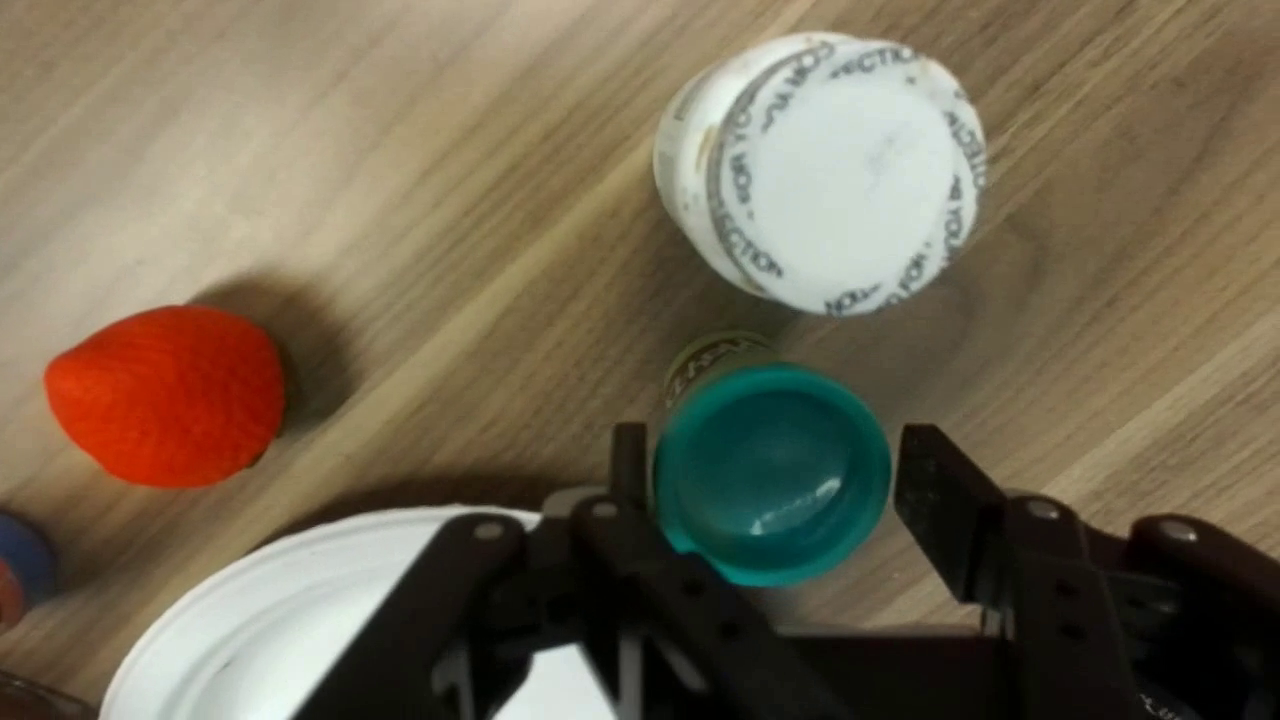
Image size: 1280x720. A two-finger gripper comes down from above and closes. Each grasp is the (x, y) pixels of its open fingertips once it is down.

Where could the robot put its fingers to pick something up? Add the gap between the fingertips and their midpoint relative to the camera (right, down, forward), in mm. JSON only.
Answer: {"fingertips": [[109, 271], [301, 476]], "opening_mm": 65, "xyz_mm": [-106, 4, 180]}

